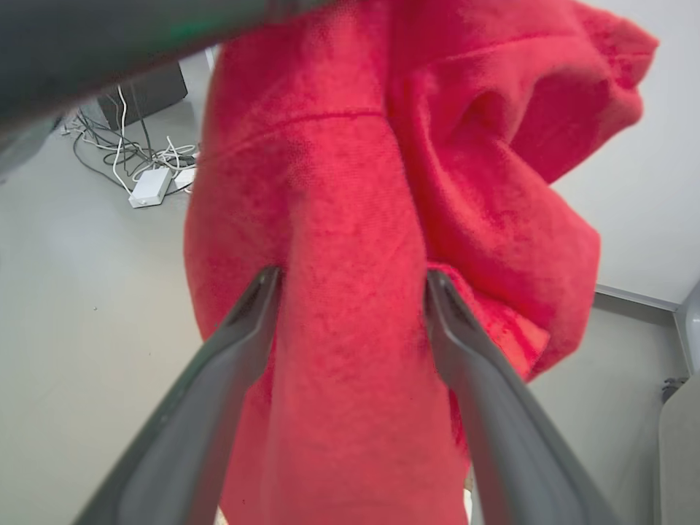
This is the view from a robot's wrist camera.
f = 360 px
the surface at <99, 421> camera distance - 60.1 cm
the surface at <39, 173> camera distance - 135.7 cm
the surface at <257, 152> camera distance - 9.3 cm
the surface at <120, 127> camera distance - 158.3 cm
the surface at <488, 211> camera distance - 10.4 cm
